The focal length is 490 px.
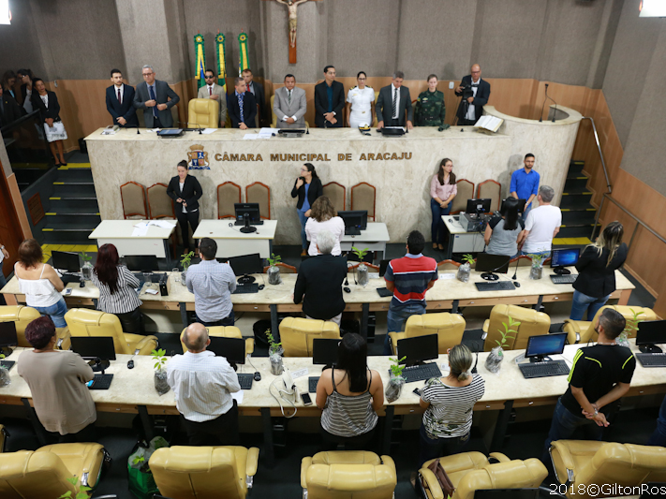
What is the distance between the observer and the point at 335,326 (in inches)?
178

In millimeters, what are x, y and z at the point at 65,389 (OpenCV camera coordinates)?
(-2114, 1108, 3797)

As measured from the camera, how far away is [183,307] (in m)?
5.66

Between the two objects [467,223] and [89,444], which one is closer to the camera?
[89,444]

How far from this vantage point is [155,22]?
922cm

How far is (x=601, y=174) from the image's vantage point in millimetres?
9112

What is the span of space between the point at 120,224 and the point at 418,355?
531 centimetres

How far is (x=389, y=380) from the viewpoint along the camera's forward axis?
14.4 feet

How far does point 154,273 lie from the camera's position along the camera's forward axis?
5.99m

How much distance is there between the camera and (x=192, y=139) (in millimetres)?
7811

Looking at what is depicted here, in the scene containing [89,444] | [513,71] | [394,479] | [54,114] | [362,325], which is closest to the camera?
[394,479]

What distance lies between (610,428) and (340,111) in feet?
21.6

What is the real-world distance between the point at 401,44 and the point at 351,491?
980 centimetres

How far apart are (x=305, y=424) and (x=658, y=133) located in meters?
6.79

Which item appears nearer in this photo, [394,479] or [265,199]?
[394,479]

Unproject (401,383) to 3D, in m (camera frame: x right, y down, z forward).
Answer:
(0.57, 1.13, 4.11)

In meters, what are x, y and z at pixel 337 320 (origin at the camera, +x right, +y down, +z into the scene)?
(0.05, 0.78, 5.37)

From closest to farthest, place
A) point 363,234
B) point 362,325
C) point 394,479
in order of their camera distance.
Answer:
point 394,479 < point 362,325 < point 363,234

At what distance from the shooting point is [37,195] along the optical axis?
28.2ft

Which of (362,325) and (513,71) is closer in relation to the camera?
(362,325)

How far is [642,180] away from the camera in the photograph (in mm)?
7860

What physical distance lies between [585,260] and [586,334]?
0.79m

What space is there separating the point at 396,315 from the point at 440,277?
1.16 meters
